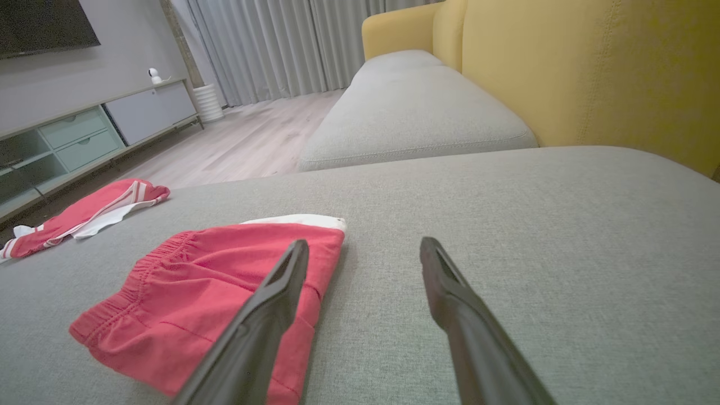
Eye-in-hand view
Operator: Tell me how far into the scene pixel (213, 100) sits, measured from the camera.
A. 3067mm
B. 5093mm
C. 14045mm
D. 8458mm
Robot: A.
Operator: Work out how far pixel (307, 348) is from the camera's viewpoint.
A. 188mm
B. 91mm
Robot: A.
Operator: Checking: how far is pixel (517, 264) from my camera right now?
A. 54mm
B. 230mm
C. 111mm
D. 475mm
Robot: B.
